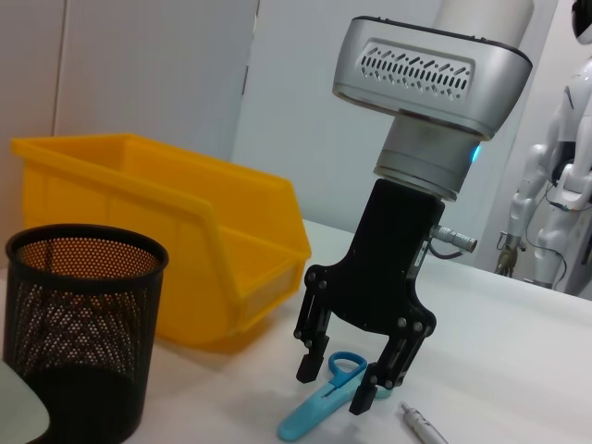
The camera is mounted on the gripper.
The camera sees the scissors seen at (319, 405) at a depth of 15.0 in.
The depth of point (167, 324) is 16.9 in.
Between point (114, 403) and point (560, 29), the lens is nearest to point (114, 403).
